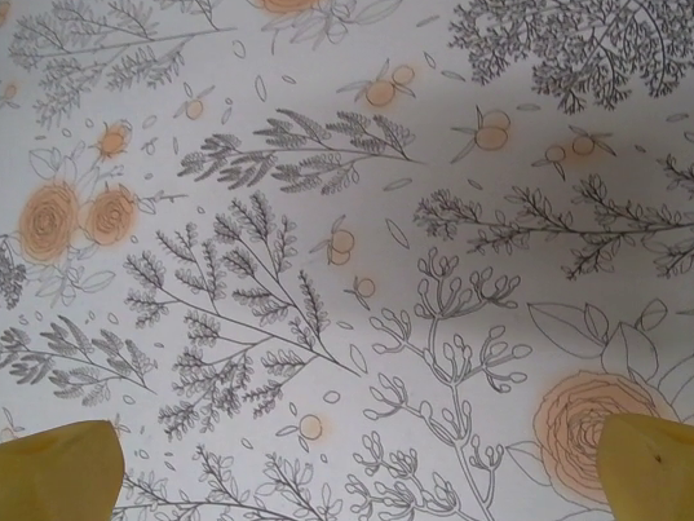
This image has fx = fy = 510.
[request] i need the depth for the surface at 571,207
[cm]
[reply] around 16.4 cm
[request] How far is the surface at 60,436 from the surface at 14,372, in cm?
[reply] around 19.9 cm
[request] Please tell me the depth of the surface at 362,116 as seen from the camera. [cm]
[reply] around 19.7 cm
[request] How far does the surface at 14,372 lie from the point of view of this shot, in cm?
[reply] around 24.5 cm
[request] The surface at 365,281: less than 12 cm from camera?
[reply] no
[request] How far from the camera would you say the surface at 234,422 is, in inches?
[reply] around 7.8 in
